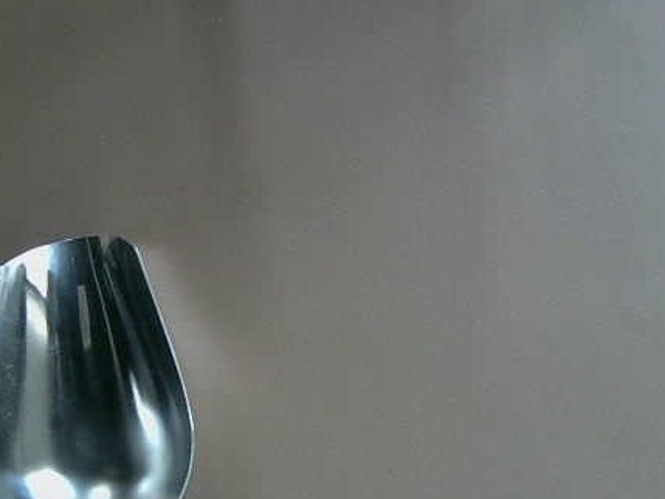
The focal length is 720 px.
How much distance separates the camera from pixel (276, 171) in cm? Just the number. 34.7
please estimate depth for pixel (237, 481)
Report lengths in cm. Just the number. 33.8
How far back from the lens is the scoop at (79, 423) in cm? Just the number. 31.5
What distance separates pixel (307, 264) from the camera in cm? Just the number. 34.4
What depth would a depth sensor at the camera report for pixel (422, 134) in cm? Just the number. 34.7
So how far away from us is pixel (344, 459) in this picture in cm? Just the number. 33.9
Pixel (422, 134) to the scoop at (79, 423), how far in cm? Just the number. 20.8
